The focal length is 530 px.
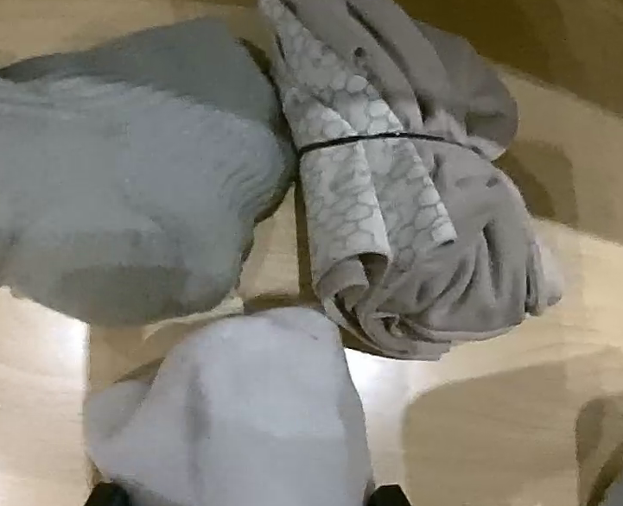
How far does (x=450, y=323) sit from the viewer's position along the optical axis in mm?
107

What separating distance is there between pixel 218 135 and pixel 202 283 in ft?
0.107

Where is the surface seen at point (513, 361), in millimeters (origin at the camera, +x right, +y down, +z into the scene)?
(64, 32, 156)

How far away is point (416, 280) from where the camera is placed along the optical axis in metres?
0.105

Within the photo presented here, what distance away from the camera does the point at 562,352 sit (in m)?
0.162

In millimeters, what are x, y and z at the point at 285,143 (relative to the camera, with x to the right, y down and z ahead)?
(-5, -25, 120)

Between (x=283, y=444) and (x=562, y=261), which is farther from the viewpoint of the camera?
(x=562, y=261)

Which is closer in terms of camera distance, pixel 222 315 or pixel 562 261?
pixel 222 315

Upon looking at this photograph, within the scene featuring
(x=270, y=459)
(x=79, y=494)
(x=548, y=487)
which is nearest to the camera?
(x=270, y=459)

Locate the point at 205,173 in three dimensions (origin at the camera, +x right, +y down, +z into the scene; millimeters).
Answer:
(-21, -16, 105)

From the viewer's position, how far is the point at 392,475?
0.141 meters

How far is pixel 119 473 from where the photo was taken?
102 mm

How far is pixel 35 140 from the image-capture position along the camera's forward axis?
9.7cm

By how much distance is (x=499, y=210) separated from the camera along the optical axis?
0.113m

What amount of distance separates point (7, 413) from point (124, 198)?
68mm

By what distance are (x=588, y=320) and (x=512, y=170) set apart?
0.188 ft

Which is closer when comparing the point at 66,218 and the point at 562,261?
the point at 66,218

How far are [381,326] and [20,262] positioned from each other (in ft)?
0.253

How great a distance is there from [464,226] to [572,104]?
112 millimetres

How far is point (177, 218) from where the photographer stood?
0.106 m

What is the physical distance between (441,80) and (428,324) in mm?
54

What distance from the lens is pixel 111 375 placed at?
12.8 cm

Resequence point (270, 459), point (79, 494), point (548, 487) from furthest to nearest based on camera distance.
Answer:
point (548, 487) → point (79, 494) → point (270, 459)
